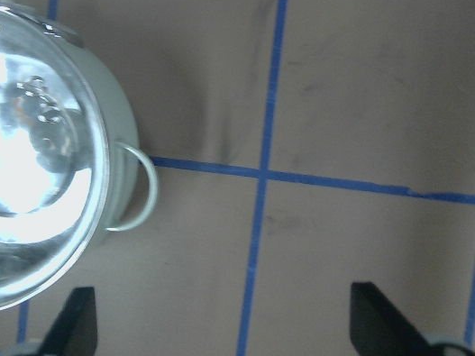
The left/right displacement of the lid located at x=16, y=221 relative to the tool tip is 17 cm left.
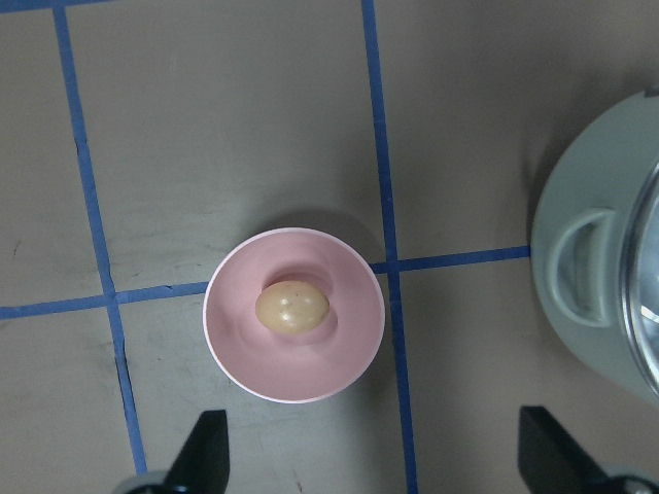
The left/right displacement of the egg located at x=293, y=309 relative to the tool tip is 4 cm left.
